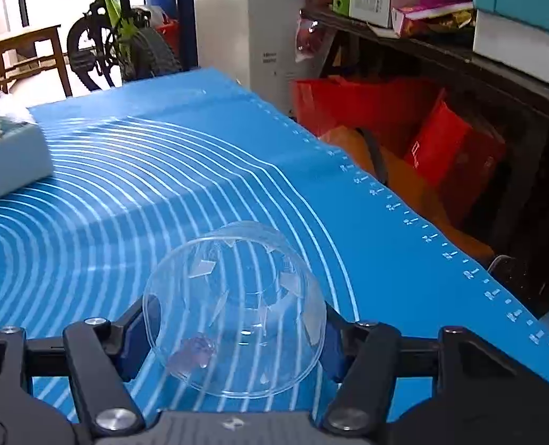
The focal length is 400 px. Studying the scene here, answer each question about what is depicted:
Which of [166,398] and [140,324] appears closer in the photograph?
[140,324]

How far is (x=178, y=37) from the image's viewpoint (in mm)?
1800

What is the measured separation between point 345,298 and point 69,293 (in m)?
0.153

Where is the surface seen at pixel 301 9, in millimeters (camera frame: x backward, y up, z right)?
(-1115, 662, 98)

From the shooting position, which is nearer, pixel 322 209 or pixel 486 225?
pixel 322 209

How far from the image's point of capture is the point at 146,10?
1.711m

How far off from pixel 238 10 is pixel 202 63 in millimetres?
538

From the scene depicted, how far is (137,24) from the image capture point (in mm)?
898

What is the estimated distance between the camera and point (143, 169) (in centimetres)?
31.2

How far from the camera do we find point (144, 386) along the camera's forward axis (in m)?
0.160

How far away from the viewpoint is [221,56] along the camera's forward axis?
1.516 meters

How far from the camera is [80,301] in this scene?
19.7 centimetres

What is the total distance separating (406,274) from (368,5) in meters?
0.849

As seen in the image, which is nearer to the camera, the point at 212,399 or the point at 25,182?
the point at 212,399

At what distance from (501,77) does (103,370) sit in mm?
719

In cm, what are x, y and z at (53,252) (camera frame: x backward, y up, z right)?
(-22.7, -2.0, -14.2)

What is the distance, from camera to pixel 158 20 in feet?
5.819

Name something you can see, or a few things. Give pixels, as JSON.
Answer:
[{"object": "clear cup", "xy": [237, 314]}]
